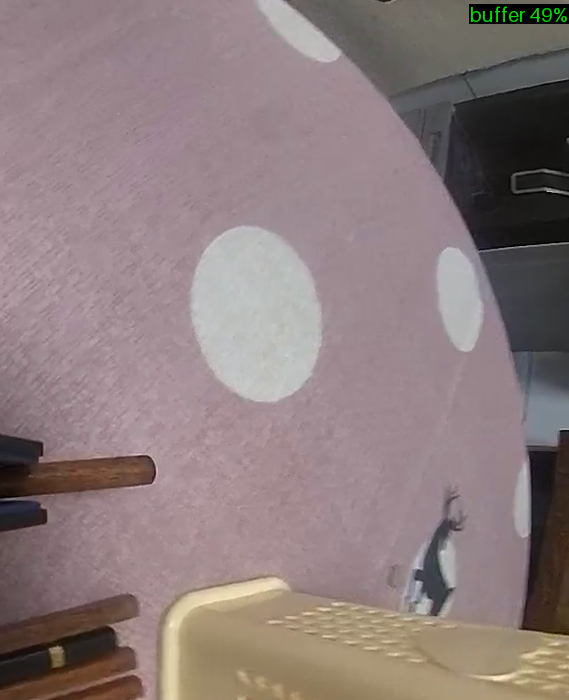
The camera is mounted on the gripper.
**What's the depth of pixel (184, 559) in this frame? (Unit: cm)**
18.1cm

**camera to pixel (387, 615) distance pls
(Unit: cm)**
17.1cm

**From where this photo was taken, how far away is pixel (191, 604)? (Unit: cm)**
17.6cm

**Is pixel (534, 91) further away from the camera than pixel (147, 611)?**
yes

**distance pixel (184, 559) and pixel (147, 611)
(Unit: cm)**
2.2cm

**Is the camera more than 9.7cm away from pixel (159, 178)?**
yes

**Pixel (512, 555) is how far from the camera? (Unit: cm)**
43.8cm

